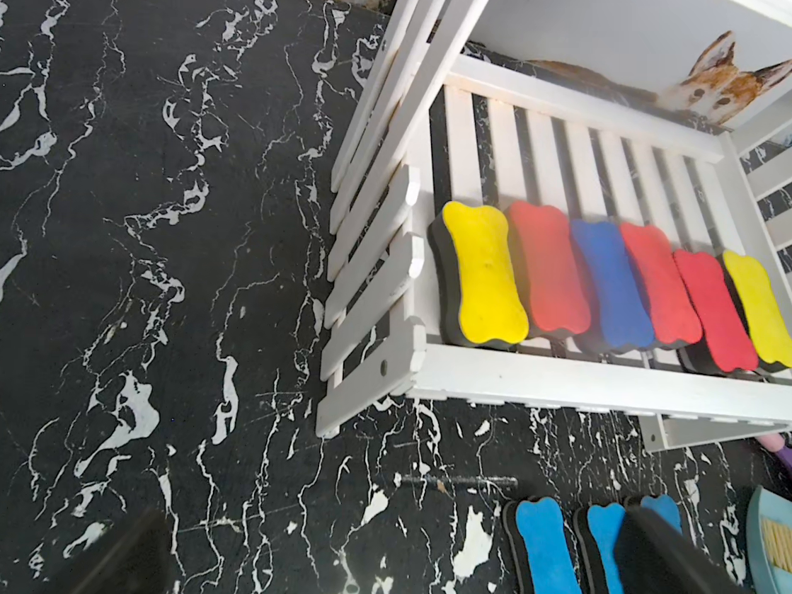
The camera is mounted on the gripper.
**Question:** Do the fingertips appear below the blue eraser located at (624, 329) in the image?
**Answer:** Yes.

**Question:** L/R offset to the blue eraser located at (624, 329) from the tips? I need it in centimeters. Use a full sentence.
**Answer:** I need to move sideways to line up with the blue eraser located at (624, 329), and the move is 11.9 centimeters to the right.

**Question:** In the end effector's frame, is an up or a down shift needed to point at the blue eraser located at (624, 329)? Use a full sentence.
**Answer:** For pointing at the blue eraser located at (624, 329), the required vertical shift in the tool frame is down.

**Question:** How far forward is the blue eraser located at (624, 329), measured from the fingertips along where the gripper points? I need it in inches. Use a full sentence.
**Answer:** The approach-axis offset between the TCP and the blue eraser located at (624, 329) is 5.6 inches.

